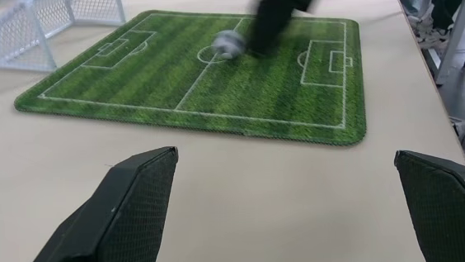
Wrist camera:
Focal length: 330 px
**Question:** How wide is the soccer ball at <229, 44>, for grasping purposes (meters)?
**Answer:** 0.025

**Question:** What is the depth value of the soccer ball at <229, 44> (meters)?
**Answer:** 0.259

